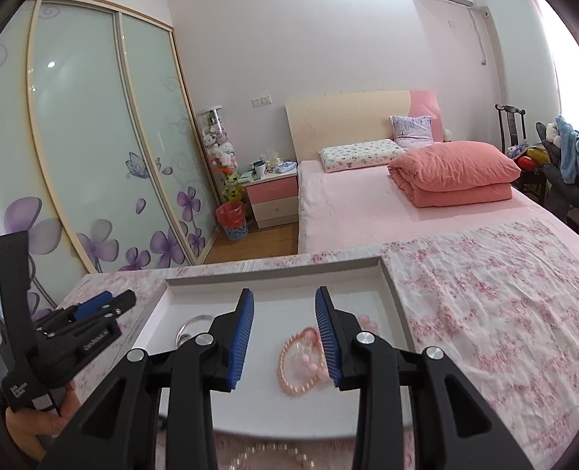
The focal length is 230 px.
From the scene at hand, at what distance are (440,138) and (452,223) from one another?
1.47 m

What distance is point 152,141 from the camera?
1356 millimetres

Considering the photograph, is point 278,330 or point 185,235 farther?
point 185,235

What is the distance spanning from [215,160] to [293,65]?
113.8 centimetres

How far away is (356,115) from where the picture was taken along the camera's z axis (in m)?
1.84

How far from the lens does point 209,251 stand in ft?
6.55

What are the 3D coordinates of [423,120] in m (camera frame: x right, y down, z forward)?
(1.238, -1.053, 1.707)

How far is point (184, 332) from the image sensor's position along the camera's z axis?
27.2 centimetres

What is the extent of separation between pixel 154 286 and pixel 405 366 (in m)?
0.44

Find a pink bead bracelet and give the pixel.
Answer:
[367, 325]

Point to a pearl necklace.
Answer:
(262, 464)

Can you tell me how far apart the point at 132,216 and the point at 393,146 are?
1.92 metres

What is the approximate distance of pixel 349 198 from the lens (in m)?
1.26

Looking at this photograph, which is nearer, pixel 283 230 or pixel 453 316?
pixel 453 316

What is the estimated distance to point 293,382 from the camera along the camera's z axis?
192mm

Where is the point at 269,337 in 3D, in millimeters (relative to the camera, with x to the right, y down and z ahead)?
(-22, 116, 249)

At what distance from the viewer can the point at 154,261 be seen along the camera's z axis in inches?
51.62

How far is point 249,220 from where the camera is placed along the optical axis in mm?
2210

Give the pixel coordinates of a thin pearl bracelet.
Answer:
(295,389)

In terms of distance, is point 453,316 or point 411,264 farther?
point 411,264
